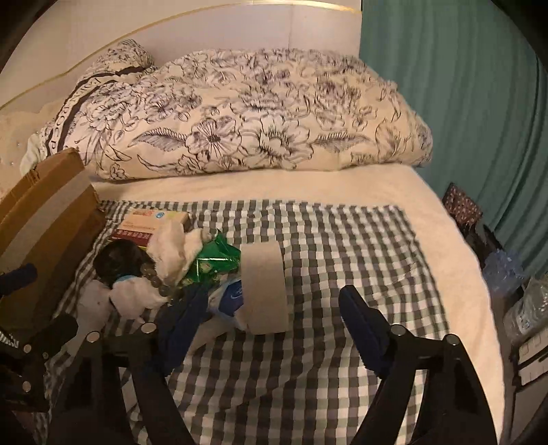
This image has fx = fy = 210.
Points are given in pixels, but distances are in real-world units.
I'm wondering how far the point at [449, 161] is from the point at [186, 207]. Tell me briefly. approx 158.2 cm
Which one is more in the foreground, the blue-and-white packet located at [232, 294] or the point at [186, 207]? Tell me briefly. That would be the blue-and-white packet located at [232, 294].
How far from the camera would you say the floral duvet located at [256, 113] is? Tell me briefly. Looks like 35.0 cm.
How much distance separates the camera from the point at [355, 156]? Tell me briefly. Somewhere near 37.7 cm.
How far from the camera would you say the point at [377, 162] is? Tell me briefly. About 42.0 cm from the camera.
